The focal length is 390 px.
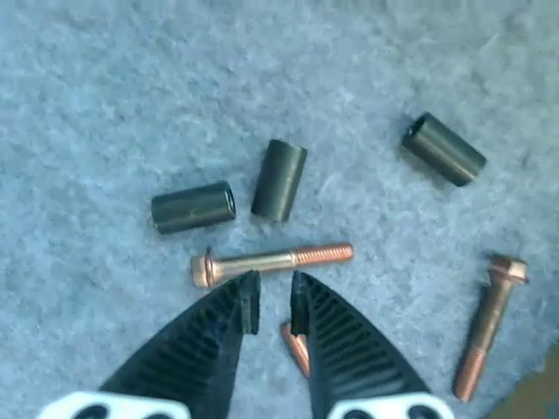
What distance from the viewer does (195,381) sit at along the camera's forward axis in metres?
0.082

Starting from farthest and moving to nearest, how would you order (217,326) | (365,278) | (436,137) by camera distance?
1. (365,278)
2. (436,137)
3. (217,326)

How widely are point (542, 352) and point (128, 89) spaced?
24.1cm

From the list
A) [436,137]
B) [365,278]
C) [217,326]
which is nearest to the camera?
[217,326]

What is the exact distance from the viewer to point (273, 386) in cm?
19.6

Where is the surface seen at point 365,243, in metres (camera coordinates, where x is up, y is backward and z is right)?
(-0.016, -0.192, 0.037)

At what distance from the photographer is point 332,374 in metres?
0.085

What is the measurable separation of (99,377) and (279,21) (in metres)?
0.189

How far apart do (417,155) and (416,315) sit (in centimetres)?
7.9

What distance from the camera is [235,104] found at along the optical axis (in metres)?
0.182

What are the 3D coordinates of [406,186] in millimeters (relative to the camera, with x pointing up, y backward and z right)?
(11, -190, 56)

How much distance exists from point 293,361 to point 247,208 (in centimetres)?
8.0

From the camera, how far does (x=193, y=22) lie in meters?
0.177

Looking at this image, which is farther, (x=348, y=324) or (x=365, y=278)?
(x=365, y=278)

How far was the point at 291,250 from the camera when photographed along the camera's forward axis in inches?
7.26

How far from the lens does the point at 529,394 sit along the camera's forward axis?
0.194 m

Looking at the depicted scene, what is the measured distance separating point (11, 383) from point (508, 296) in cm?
24.2

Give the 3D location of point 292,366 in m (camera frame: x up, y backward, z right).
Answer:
(-0.078, -0.196, 0.001)

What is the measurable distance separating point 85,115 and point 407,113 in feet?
0.487

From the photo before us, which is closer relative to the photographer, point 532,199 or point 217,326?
point 217,326

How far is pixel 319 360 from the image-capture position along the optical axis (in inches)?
3.53

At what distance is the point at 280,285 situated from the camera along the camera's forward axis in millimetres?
192
